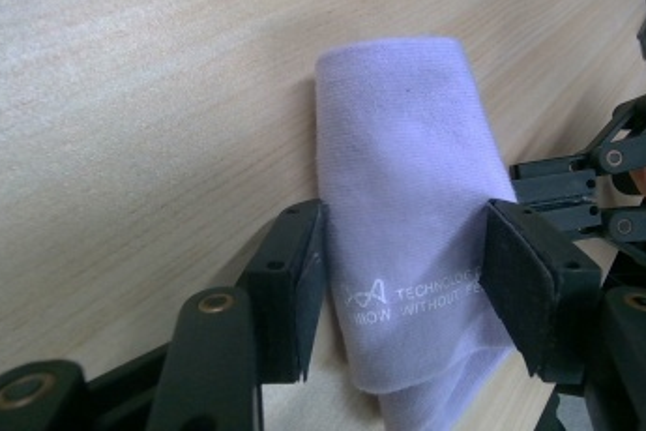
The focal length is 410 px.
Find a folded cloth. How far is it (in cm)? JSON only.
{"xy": [401, 141], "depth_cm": 9.0}
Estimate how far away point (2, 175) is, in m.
0.07
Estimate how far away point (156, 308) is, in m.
0.08
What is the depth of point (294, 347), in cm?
6.7
